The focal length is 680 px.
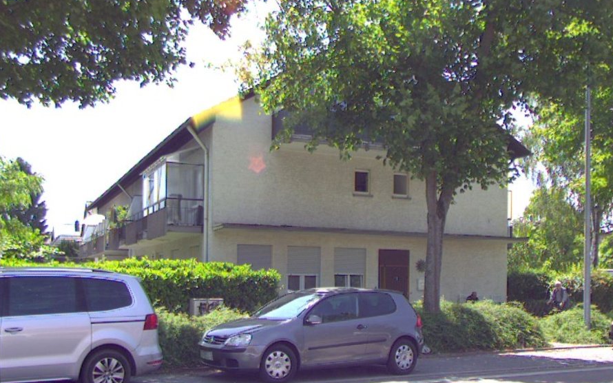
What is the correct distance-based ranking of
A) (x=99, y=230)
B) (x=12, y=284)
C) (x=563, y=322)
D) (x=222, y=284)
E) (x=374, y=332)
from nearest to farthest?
(x=12, y=284), (x=374, y=332), (x=222, y=284), (x=563, y=322), (x=99, y=230)

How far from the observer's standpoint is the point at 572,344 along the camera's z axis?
16.6m

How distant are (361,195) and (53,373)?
17007 mm

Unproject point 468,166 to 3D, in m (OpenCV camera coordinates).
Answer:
(3.71, -0.53, 16.09)

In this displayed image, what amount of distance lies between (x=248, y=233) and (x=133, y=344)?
531 inches

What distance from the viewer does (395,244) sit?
25.0 m

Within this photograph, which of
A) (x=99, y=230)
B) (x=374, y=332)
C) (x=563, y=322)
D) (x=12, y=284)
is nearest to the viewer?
(x=12, y=284)

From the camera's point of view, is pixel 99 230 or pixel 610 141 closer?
pixel 610 141

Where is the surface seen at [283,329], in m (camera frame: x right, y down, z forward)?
(-0.37, 2.10, 10.59)

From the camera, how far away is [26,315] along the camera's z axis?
335 inches

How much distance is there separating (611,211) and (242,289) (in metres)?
18.1

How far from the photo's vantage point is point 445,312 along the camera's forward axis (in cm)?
1612

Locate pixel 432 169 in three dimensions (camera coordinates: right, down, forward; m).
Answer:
(2.99, -0.49, 16.51)

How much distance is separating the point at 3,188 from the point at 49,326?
7.49 m

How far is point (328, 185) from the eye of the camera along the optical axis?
79.2ft

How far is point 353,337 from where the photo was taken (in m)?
11.2

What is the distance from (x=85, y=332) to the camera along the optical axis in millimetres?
8890

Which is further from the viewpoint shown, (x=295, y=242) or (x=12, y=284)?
(x=295, y=242)

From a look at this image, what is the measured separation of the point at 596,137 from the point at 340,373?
1516 centimetres

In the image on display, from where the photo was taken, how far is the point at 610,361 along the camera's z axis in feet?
44.9

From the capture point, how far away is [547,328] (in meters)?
18.9

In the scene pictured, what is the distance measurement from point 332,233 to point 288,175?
253 cm

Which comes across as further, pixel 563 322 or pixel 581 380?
pixel 563 322
